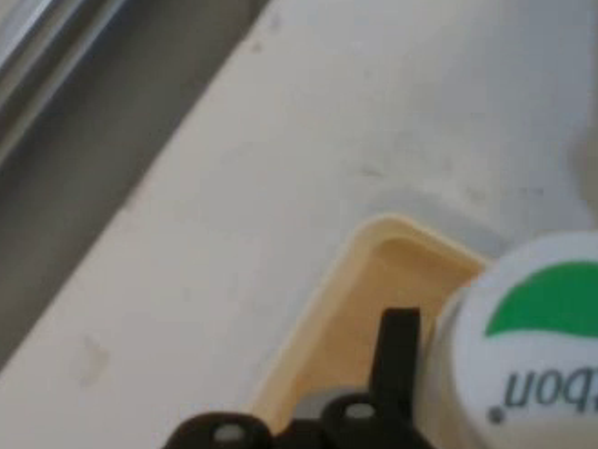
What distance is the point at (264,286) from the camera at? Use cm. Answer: ~53.0 centimetres.
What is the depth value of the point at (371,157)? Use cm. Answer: ~52.8 centimetres.
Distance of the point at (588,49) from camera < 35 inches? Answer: Yep.
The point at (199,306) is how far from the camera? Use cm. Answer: ~53.9 centimetres.
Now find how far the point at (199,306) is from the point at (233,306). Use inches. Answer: ~0.7 inches.
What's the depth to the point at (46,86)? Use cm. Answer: ~66.7 centimetres.
